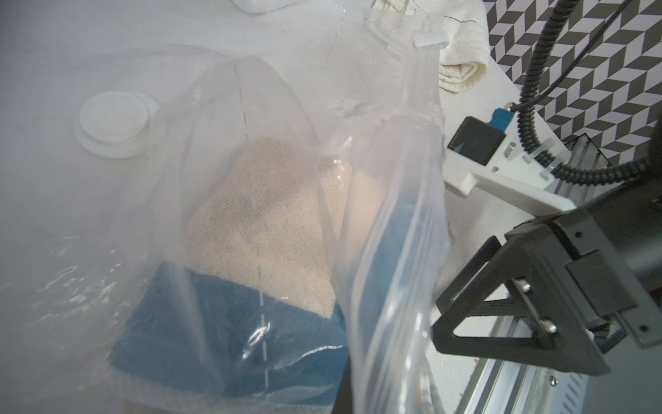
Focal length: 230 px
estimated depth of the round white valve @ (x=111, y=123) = 6.7 inches
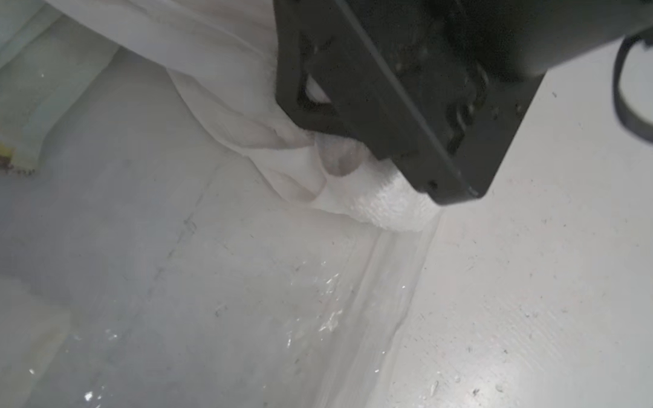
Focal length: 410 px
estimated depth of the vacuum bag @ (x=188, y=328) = 7.1 inches
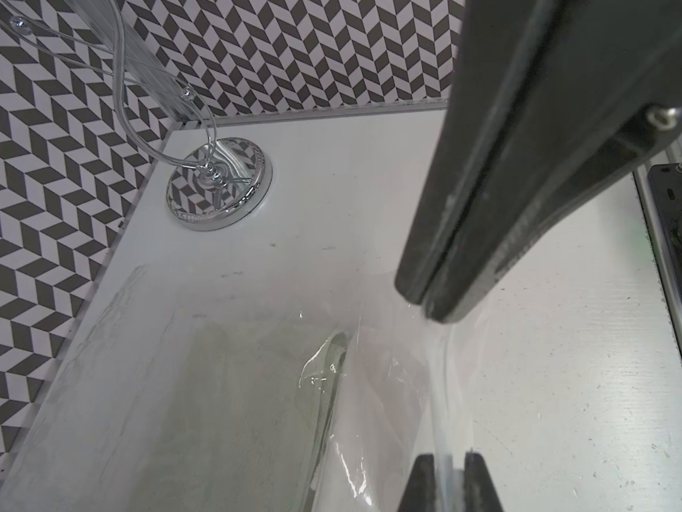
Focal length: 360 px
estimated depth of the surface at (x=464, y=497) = 2.9 inches
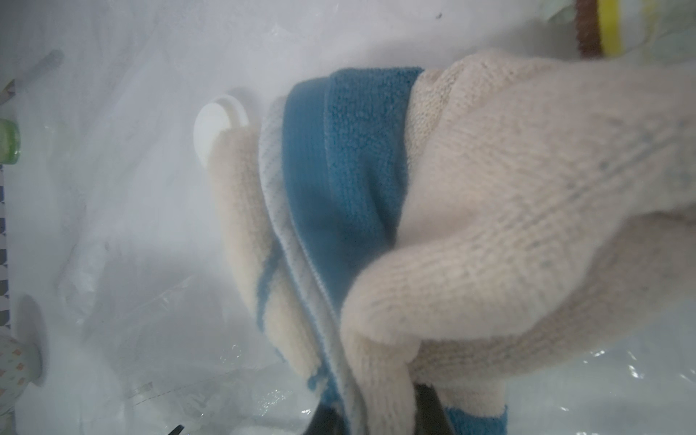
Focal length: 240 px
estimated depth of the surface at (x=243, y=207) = 3.1 inches
